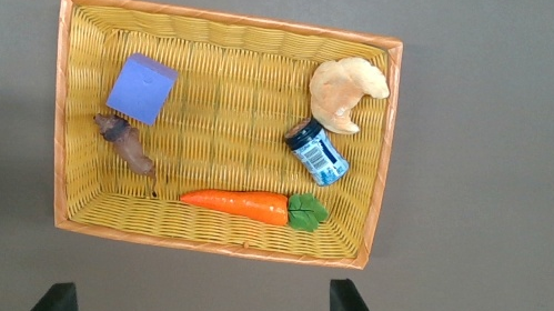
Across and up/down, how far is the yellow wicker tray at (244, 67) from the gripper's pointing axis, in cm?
Right by 2.9 centimeters, up by 9.5 centimeters.
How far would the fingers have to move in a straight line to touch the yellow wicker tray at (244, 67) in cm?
41.1 centimeters.
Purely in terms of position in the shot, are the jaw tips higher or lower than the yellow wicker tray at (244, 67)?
Lower.
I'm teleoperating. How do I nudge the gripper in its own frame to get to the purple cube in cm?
Left by 8.6 centimeters, up by 7.7 centimeters, forward by 34.2 centimeters.
